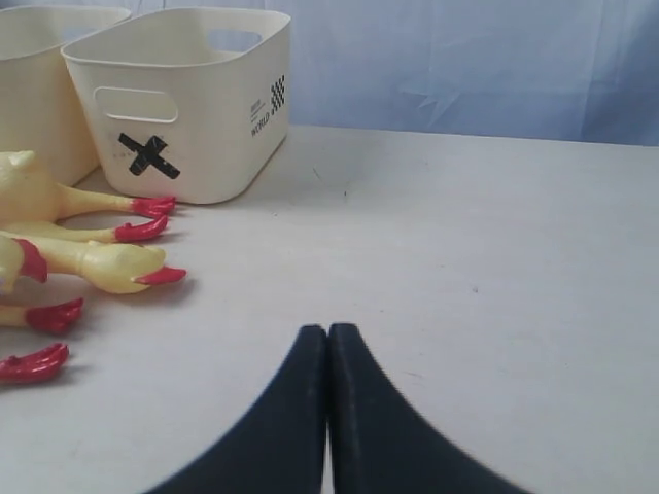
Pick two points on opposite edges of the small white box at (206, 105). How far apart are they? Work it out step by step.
Physical size ≈ 23.2 cm
Endpoints: (83, 104), (289, 106)
Size in the image = √((289 − 83)² + (106 − 104)²) = 206 px
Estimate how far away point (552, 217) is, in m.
0.49
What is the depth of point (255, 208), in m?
0.51
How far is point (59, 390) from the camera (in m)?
0.33
